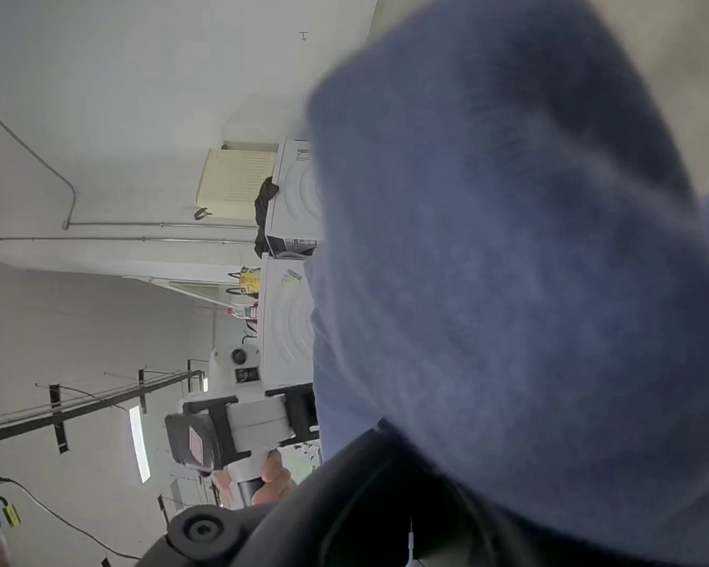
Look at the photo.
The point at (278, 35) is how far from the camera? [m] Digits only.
0.94
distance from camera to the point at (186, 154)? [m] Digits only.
1.83
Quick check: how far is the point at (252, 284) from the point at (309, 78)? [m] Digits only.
0.99
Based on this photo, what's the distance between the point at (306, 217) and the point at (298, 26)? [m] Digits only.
0.86
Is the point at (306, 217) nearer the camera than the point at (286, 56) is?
No
